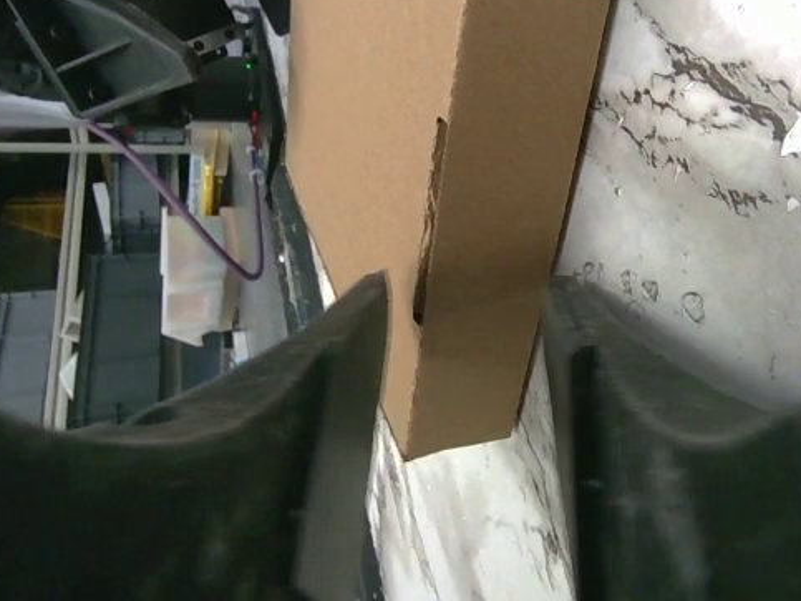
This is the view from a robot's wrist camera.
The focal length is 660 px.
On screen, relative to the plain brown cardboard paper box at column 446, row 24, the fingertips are lower.
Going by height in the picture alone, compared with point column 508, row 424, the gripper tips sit higher.
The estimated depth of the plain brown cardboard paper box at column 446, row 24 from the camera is 0.131 m.
